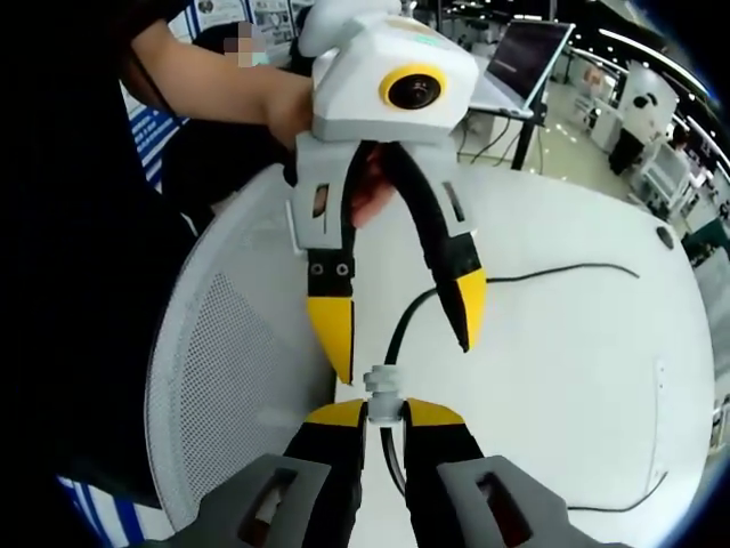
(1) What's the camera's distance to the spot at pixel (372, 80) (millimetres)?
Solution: About 70 millimetres
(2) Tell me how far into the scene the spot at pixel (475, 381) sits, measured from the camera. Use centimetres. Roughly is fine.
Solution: About 25 centimetres
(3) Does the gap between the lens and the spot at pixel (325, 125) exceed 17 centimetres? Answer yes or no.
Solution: No
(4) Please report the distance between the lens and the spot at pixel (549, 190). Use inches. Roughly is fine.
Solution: About 16 inches
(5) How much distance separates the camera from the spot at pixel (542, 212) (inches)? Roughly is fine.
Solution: About 15 inches
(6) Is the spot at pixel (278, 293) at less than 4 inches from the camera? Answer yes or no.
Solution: No
